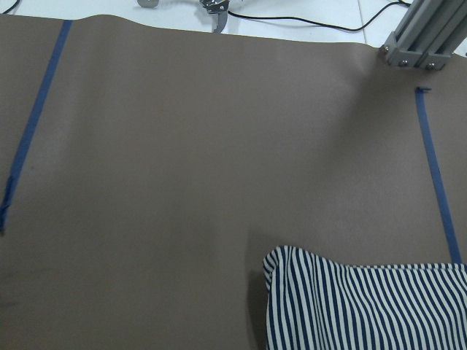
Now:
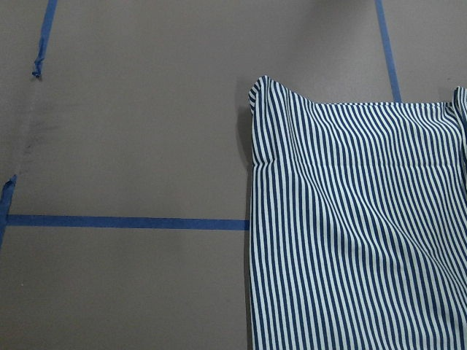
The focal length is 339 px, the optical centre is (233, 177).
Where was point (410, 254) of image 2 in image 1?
out of view
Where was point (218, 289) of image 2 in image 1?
out of view
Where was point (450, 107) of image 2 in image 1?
out of view
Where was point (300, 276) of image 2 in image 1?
out of view
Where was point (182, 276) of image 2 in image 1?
out of view
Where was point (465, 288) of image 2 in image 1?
out of view
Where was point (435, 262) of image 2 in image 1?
out of view
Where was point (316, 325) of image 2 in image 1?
out of view
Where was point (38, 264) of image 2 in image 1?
out of view
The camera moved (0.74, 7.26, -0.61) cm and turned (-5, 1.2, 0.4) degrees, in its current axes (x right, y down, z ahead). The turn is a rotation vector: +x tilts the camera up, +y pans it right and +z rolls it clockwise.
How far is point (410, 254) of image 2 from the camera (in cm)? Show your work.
Same point in image 1: out of view, so can't triangulate
Depth ≈ 31.6 cm
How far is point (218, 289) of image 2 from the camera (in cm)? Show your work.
Same point in image 1: out of view, so can't triangulate
Depth ≈ 30.0 cm
